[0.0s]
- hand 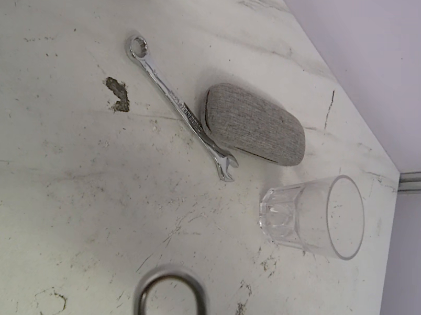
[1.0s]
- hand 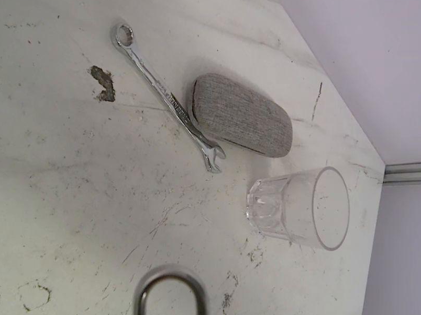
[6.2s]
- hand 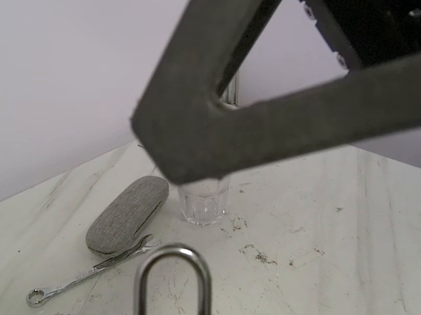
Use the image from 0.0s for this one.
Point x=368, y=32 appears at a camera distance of 54 cm.
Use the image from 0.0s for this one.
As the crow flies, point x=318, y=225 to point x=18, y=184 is 28 cm.
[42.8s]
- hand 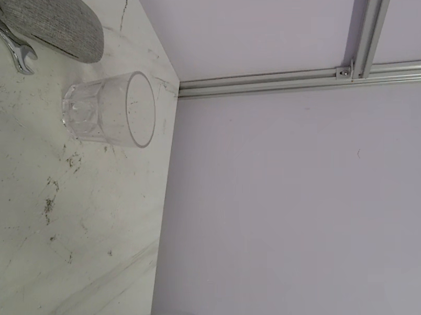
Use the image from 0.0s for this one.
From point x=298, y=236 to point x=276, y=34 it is 25 cm.
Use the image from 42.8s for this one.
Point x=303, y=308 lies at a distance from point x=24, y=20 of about 62 cm.
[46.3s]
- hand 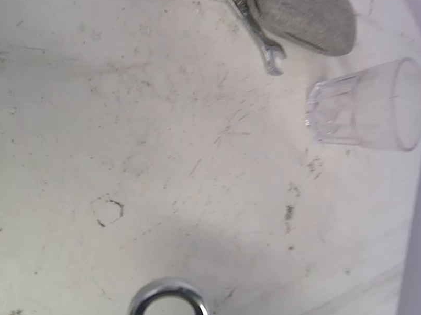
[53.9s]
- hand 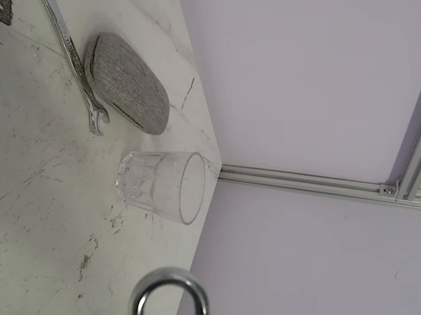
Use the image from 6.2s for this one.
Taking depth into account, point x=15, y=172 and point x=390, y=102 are 64 cm apart.
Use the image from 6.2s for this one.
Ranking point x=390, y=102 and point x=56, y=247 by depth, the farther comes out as point x=56, y=247.
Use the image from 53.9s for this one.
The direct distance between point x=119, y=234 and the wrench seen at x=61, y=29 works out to 24 cm.
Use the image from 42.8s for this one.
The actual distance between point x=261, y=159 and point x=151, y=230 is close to 28 cm.
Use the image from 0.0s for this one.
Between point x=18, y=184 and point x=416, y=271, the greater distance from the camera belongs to point x=416, y=271.
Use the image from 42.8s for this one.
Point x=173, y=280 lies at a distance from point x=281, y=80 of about 47 cm.
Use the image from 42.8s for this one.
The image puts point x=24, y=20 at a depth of 31 cm.
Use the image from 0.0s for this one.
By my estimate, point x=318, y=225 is 36 cm from the camera.
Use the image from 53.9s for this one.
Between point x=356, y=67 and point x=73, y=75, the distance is 44 cm.
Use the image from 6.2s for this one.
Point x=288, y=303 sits 40 cm from the camera.
